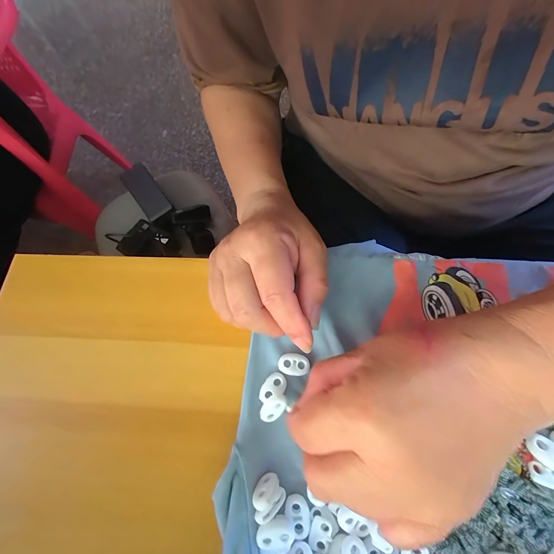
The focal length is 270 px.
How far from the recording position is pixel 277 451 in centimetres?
18.0

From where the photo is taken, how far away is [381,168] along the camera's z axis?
26.2 cm

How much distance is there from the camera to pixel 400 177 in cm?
26.1

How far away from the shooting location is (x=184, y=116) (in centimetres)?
103.3

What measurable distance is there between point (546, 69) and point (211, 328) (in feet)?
0.88

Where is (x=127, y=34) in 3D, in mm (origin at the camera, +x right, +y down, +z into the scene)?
(-677, -1099, 1212)

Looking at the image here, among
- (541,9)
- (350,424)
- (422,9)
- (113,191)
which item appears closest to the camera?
(350,424)

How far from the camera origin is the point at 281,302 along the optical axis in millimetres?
159

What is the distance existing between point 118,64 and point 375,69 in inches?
56.84

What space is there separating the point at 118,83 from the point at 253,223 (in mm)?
1374

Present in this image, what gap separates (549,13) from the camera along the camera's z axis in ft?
0.45

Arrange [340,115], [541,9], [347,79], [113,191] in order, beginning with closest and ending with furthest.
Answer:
[541,9] → [347,79] → [340,115] → [113,191]

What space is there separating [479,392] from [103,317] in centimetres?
26.2

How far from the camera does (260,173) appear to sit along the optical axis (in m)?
0.24

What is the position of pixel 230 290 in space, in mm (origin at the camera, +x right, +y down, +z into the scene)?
(-29, 9, 168)

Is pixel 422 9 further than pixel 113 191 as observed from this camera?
No

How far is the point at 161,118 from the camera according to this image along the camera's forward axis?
103.6 centimetres

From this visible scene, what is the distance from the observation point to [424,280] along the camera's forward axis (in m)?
0.21

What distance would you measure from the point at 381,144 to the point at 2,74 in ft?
2.31

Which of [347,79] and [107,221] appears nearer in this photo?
[347,79]

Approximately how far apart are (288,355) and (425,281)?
0.12 m

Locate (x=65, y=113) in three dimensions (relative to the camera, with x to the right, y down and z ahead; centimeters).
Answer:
(-51.1, -39.4, 64.5)

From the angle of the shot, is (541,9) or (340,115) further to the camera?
(340,115)
